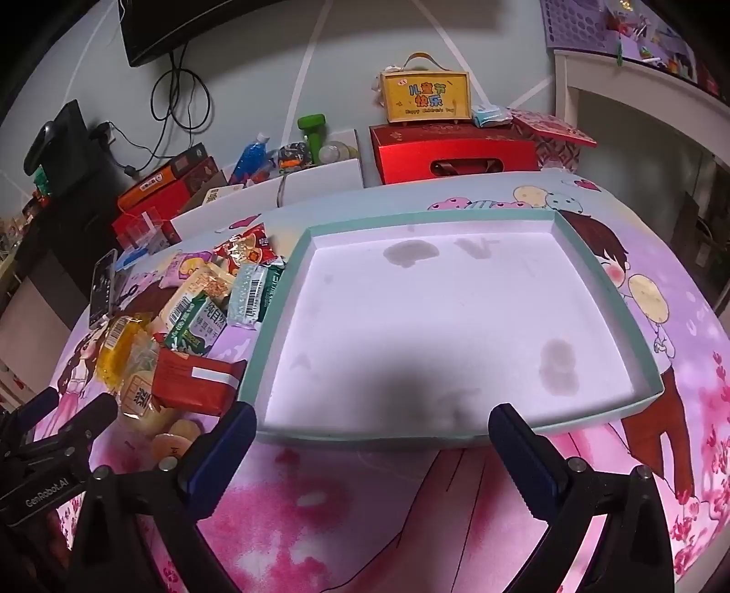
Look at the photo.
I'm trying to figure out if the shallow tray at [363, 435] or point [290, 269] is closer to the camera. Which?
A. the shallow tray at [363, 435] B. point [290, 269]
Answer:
A. the shallow tray at [363, 435]
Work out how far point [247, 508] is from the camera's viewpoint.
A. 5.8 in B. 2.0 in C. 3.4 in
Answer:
A. 5.8 in
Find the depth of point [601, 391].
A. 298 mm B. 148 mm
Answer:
B. 148 mm
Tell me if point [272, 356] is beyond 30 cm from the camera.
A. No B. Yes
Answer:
A. No
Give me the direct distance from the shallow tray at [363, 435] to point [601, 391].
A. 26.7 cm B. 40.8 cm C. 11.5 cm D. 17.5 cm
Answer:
D. 17.5 cm
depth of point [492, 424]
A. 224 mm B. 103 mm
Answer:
B. 103 mm
